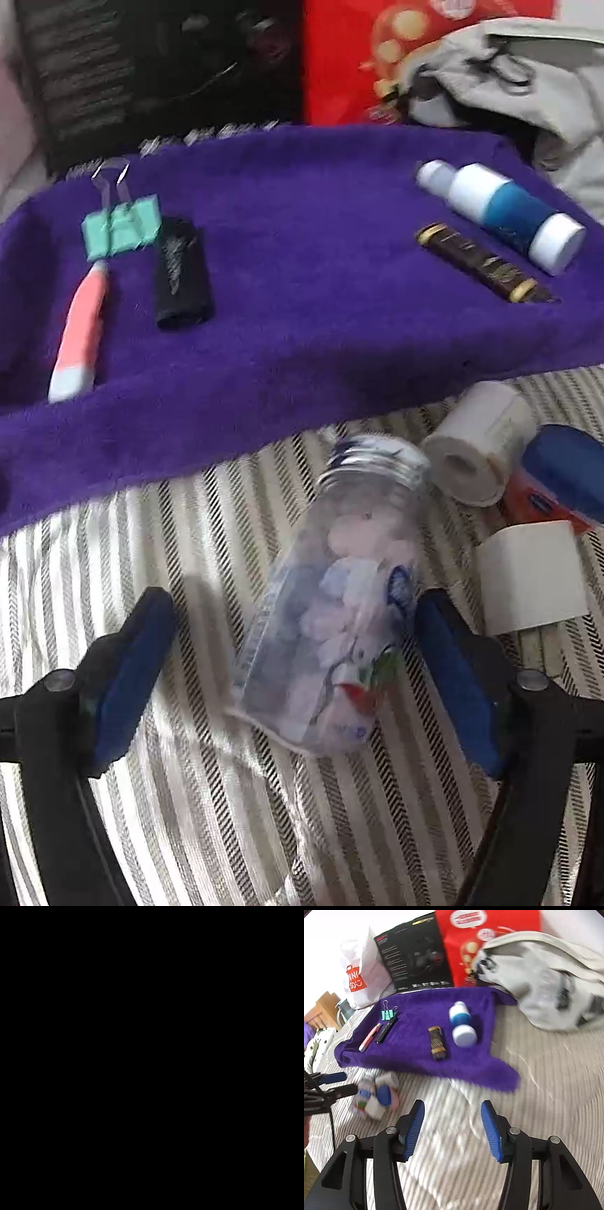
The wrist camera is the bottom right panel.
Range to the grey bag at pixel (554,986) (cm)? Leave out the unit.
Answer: 15.6
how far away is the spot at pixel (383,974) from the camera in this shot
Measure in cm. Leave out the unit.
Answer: 37.1
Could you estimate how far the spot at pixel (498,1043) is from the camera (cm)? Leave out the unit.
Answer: 23.7
